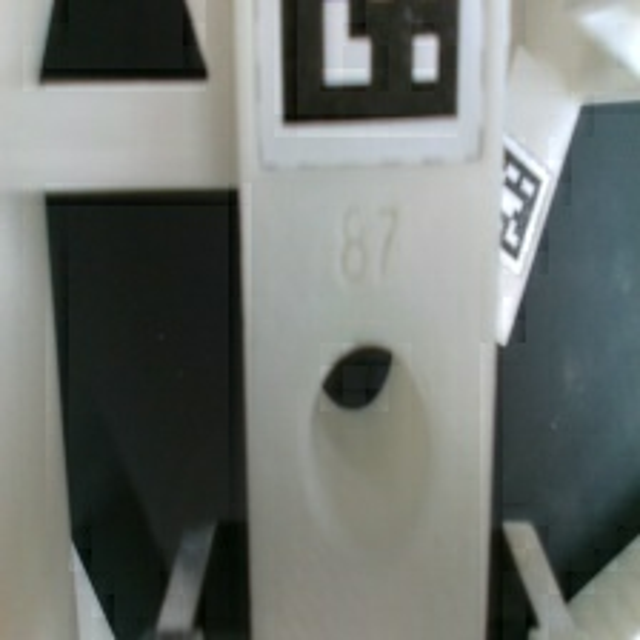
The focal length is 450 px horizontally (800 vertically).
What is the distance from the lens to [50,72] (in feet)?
0.618

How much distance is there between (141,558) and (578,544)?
0.222m

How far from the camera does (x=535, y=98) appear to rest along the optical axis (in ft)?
0.568

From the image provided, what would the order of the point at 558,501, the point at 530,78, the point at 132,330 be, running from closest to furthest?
1. the point at 530,78
2. the point at 132,330
3. the point at 558,501

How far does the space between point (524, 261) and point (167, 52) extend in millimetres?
156

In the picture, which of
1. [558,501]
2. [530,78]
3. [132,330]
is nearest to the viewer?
[530,78]

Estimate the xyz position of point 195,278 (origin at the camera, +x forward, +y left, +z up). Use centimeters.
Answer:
(20.5, 5.9, 0.9)

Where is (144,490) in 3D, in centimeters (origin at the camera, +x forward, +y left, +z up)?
(21.7, 8.6, -4.7)

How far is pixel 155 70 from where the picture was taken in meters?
0.193

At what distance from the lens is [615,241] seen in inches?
8.51

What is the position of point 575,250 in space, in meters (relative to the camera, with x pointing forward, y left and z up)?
(0.216, -0.119, 0.017)

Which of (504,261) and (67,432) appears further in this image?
(67,432)

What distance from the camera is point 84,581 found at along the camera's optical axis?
8.56 inches

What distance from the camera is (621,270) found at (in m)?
0.218

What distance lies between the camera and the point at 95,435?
0.694 feet

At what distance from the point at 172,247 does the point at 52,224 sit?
5.1cm

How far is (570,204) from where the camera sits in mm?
213

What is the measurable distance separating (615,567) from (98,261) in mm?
266

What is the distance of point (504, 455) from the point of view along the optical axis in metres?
0.227

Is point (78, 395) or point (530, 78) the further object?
point (78, 395)

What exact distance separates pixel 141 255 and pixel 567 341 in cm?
20.2

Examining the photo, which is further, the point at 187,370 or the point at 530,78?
the point at 187,370
